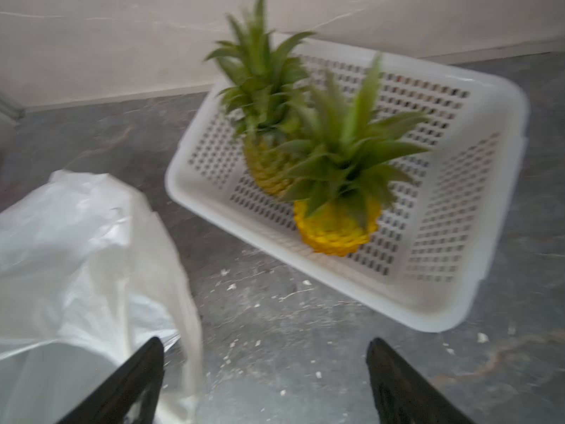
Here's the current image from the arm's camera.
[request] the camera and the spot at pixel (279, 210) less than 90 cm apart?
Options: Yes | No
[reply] Yes
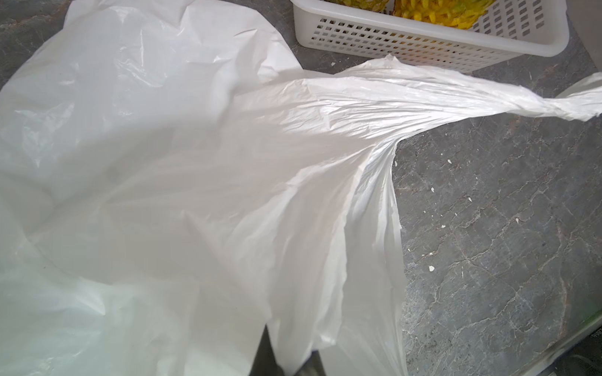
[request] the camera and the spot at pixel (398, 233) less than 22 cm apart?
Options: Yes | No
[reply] No
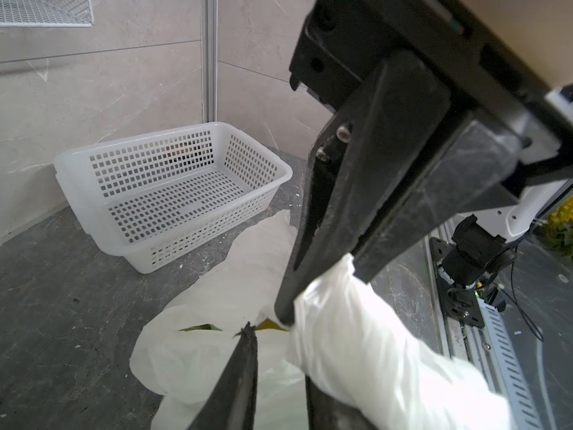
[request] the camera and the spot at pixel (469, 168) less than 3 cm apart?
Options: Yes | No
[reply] No
